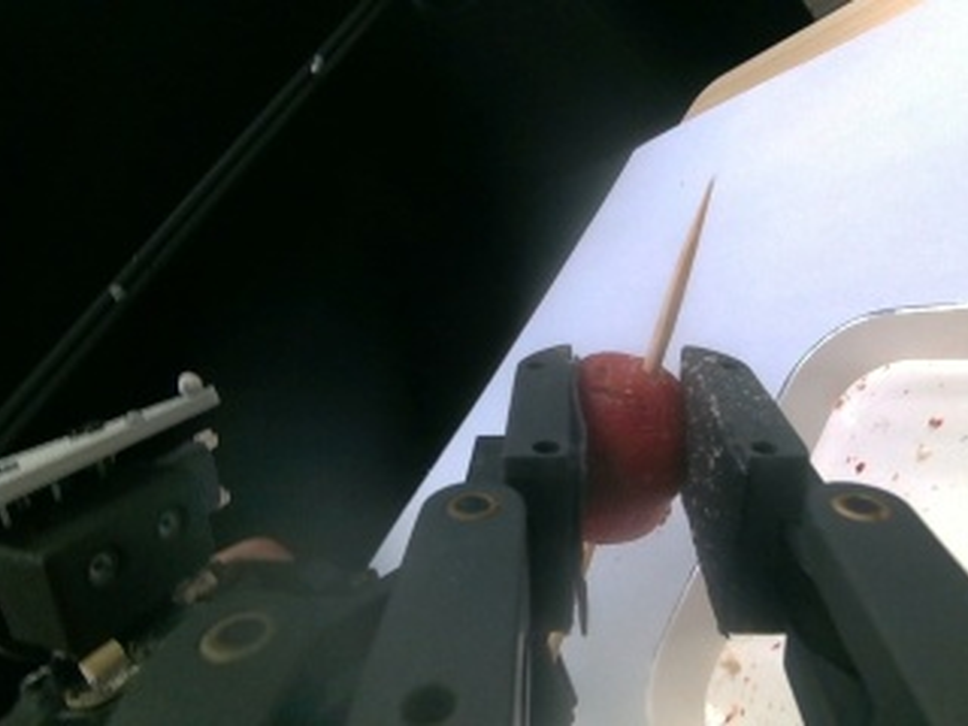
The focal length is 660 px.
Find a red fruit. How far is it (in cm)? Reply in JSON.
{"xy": [630, 440], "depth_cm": 9.2}
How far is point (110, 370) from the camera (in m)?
0.971
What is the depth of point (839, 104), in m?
0.348
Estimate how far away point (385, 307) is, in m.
1.118
